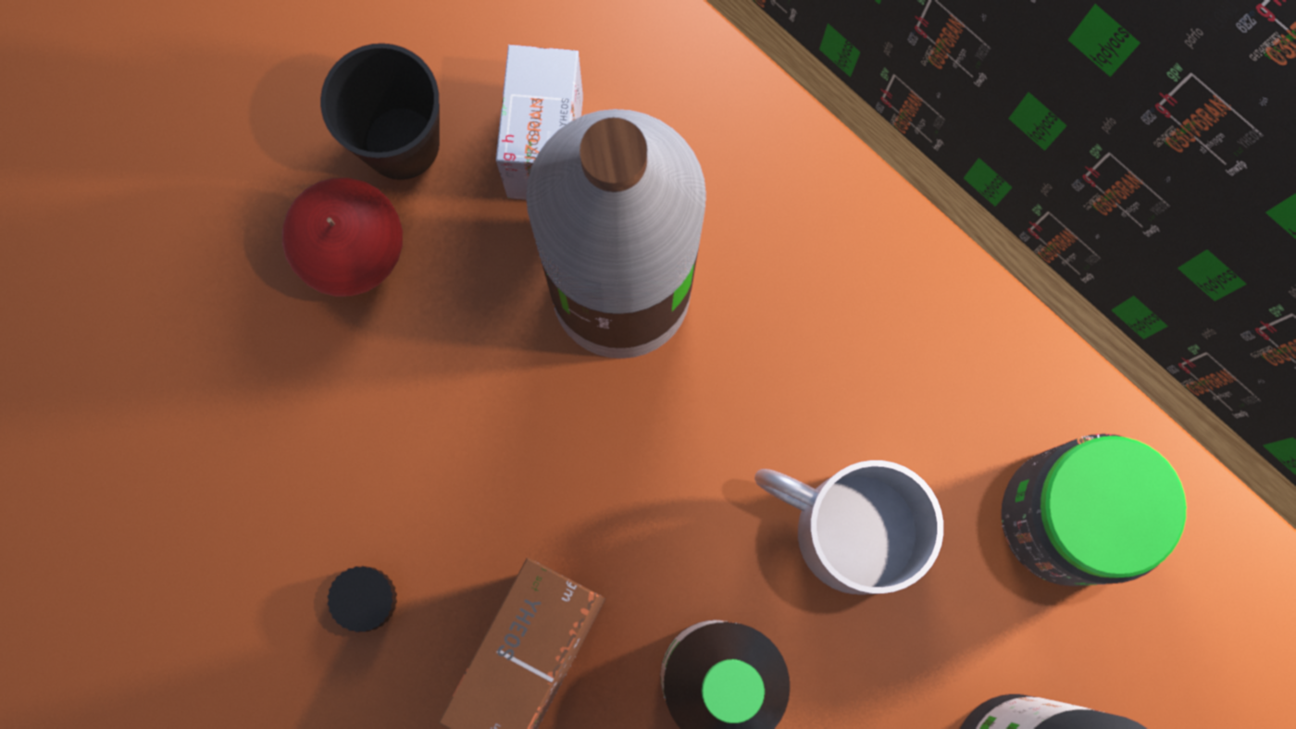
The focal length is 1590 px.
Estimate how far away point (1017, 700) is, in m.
0.92
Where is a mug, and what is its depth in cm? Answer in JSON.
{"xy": [864, 525], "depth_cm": 98.2}
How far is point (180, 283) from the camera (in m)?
1.01
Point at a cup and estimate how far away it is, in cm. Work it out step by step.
Pixel: (384, 109)
Endpoints: (380, 43), (380, 173)
Size in pixels = 173 - 43 = 130 px
Real size ≈ 7.7 cm
Distance = focal length × real size / size in pixels = 1590 × 7.7 / 130 = 94.2 cm
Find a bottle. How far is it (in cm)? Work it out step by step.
Pixel: (617, 228)
Endpoints: (540, 254), (703, 210)
Size in pixels = √((703 - 540)² + (254 - 210)²) = 169 px
Real size ≈ 8.2 cm
Distance = focal length × real size / size in pixels = 1590 × 8.2 / 169 = 77.1 cm
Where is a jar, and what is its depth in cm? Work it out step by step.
Pixel: (1094, 511)
Endpoints: (1089, 435), (1097, 584)
Size in pixels = √((1097 - 1089)² + (584 - 435)²) = 149 px
Real size ≈ 8.4 cm
Distance = focal length × real size / size in pixels = 1590 × 8.4 / 149 = 89.6 cm
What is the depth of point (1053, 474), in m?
0.89
